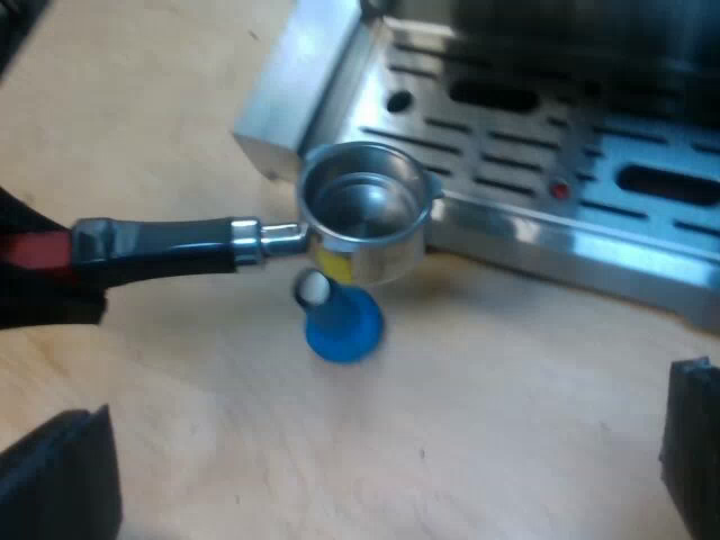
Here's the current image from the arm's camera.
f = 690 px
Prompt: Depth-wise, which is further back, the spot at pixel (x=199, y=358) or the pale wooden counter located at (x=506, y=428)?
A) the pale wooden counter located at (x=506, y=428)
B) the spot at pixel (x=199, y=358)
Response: B

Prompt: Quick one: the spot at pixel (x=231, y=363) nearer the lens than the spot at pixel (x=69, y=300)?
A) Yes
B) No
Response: B

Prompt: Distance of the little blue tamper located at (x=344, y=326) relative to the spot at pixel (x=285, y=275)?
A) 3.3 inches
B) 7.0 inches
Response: A

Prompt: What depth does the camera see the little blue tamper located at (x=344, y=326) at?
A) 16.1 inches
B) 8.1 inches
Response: A

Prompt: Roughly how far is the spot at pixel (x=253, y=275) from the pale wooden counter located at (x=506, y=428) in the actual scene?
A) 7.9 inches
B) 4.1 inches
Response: A

